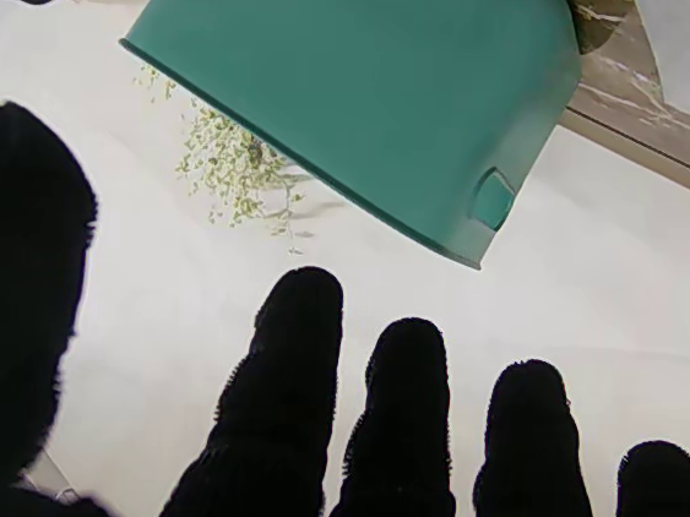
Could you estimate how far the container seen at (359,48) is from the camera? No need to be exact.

34 cm

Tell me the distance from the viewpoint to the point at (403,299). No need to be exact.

67 cm

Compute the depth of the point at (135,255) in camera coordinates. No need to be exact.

82 cm

